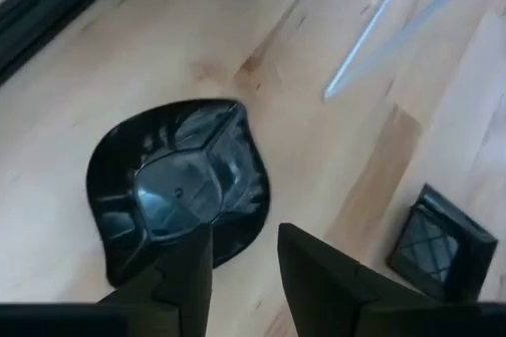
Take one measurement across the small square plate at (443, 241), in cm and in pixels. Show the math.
Physical span ~ 5.9 cm
Edges: (403, 225), (486, 274)
Span in pixels = sqrt((486 - 403)**2 + (274 - 225)**2) = 96 px
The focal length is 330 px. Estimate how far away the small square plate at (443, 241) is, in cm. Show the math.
Depth = focal length * physical span / span in pixels = 330 * 5.9 / 96 = 20.3 cm
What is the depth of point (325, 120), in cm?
22.0
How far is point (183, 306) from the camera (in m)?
0.06
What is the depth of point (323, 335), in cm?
7.3
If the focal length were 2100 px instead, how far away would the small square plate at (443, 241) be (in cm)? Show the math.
Depth = focal length * physical span / span in pixels = 2100 * 5.9 / 96 = 129.1 cm
